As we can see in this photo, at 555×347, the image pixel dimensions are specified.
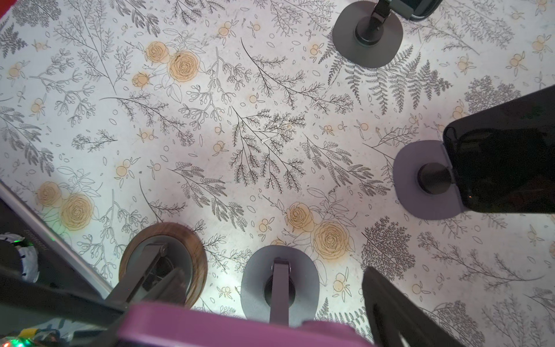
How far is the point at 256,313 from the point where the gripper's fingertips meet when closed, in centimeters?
14.4

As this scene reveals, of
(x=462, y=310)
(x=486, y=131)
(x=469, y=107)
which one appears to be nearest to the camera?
(x=486, y=131)

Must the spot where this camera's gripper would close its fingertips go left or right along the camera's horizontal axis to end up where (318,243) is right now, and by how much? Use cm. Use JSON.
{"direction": "right", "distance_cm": 4.8}

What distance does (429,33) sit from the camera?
0.242 metres

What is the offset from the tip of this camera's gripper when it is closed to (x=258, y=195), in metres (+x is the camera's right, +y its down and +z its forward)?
(-0.018, -0.024, 0.126)

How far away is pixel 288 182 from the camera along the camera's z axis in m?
0.223

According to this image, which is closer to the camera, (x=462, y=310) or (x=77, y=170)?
(x=462, y=310)

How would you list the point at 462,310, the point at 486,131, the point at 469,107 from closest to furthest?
1. the point at 486,131
2. the point at 462,310
3. the point at 469,107

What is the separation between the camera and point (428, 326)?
60 mm

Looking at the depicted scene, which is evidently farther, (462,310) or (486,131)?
(462,310)

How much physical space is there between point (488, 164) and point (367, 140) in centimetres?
10.0

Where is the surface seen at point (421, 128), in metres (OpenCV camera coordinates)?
(0.172, -0.045, 0.227)

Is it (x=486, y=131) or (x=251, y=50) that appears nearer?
(x=486, y=131)

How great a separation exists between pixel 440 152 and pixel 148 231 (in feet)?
1.109

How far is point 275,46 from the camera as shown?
244mm

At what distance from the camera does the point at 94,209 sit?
8.85 inches

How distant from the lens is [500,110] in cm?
13.7

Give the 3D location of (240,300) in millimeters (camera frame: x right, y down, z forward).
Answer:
(-35, 130, 208)

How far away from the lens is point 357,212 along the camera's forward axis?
0.216 meters

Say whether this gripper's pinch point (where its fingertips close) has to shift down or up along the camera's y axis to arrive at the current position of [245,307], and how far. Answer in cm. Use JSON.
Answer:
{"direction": "down", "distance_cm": 8.5}

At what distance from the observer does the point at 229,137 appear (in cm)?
23.1

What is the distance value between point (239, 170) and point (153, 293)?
15.5cm

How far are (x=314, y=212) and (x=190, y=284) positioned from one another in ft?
0.489

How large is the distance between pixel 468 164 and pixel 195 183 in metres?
0.256

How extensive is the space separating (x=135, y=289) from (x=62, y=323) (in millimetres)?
91

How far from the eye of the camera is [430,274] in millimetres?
206

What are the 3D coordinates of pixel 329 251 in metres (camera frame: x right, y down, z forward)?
(0.061, 0.082, 0.212)
